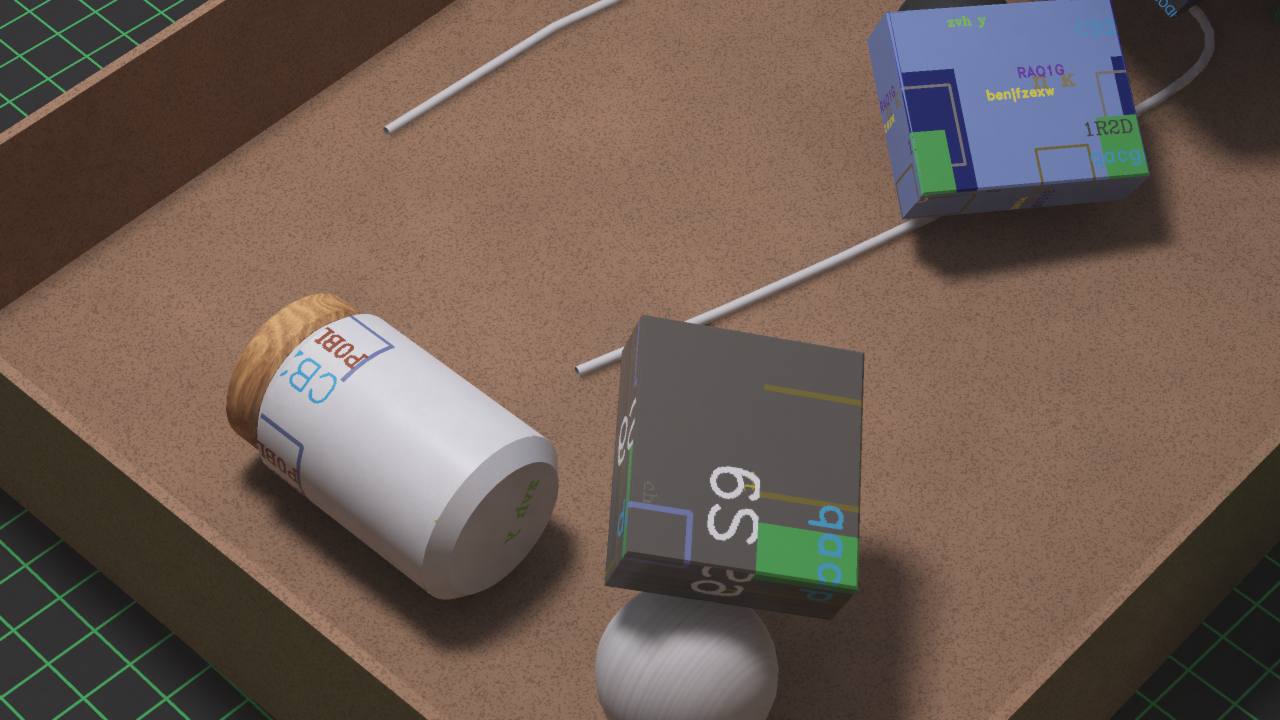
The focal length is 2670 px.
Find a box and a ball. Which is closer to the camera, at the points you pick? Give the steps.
Box: at (1006, 107), depth ≈ 96.0 cm
Ball: at (685, 661), depth ≈ 79.9 cm
Comparison: 79.9 < 96.0
Closer: ball
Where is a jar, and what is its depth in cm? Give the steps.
Pixel: (393, 445)
Edge pixels: (249, 342), (531, 548)
Size in pixels = √((531 - 249)² + (548 - 342)²) = 349 px
True size ≈ 11.5 cm
Distance = focal length × true size / size in pixels = 2670 × 11.5 / 349 = 88.0 cm
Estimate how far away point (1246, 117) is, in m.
1.036
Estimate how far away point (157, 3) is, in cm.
107.6
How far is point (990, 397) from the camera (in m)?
0.940
